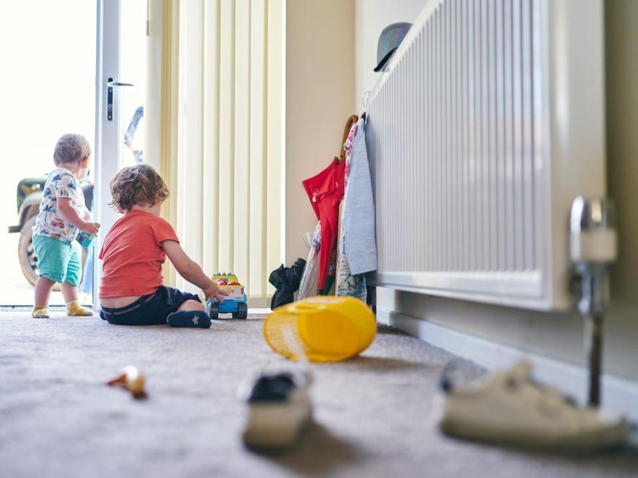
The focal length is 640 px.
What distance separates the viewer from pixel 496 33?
1.16 m

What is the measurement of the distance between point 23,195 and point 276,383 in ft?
11.5

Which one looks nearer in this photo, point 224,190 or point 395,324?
point 395,324

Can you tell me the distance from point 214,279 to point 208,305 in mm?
133

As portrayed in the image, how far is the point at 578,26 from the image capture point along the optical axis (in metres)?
0.96

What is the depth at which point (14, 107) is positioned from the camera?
4020mm

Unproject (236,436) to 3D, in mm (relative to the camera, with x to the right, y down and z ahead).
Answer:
(-106, 254, 817)

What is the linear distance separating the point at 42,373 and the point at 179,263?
1192 mm

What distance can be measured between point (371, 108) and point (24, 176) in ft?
8.87

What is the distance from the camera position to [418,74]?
167 cm

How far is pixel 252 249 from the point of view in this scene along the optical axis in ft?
10.7

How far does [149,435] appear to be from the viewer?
82 cm

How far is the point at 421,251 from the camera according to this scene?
5.40 feet

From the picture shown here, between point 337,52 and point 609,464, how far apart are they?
289 cm

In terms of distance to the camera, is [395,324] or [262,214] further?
[262,214]

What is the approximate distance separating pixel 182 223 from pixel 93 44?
1103mm

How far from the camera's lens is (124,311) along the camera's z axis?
242 centimetres

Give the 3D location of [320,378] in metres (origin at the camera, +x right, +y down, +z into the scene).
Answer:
(0.00, 0.26, 1.20)

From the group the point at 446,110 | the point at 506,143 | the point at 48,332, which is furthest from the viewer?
the point at 48,332

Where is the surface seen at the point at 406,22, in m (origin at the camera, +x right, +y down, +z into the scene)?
(0.30, -0.74, 2.18)

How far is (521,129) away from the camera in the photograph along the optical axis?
104 centimetres

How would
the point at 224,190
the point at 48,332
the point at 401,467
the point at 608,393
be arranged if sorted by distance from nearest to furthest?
the point at 401,467, the point at 608,393, the point at 48,332, the point at 224,190

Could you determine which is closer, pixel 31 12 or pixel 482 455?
pixel 482 455
